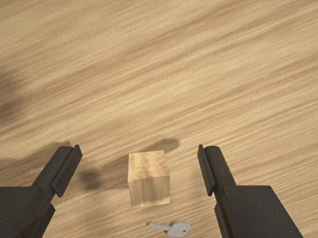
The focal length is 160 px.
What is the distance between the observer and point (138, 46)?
101 mm

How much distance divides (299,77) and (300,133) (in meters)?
0.058

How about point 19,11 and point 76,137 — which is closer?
point 19,11

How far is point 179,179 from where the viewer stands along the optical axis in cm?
15.6

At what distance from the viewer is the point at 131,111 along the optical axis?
11.9cm

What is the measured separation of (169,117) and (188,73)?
35 millimetres

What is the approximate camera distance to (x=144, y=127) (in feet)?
0.413

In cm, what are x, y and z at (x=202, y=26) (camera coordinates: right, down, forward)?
(2.7, -5.8, 10.1)

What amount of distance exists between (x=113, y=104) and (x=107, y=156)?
0.046 m

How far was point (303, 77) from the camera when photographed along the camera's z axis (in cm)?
12.6

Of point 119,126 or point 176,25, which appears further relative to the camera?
point 119,126

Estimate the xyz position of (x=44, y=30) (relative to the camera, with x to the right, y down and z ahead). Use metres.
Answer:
(-0.064, -0.050, 0.090)

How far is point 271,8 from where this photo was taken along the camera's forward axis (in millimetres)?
102

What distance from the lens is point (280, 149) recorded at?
0.157 metres

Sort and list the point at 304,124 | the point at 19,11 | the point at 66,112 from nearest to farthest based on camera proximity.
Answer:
the point at 19,11
the point at 66,112
the point at 304,124

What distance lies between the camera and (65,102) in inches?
4.30

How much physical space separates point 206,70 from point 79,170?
128 mm
